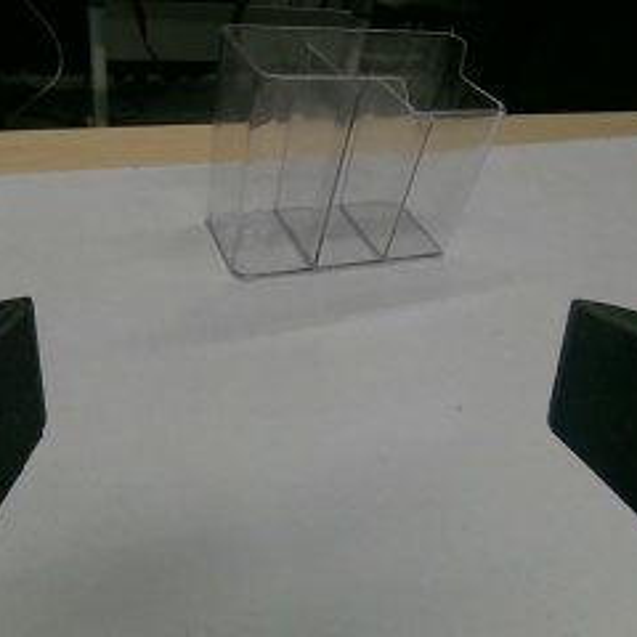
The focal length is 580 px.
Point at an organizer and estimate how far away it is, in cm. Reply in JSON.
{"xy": [356, 128], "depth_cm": 25.1}
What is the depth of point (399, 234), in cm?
30.2
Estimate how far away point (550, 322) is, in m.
0.295
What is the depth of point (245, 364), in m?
0.247
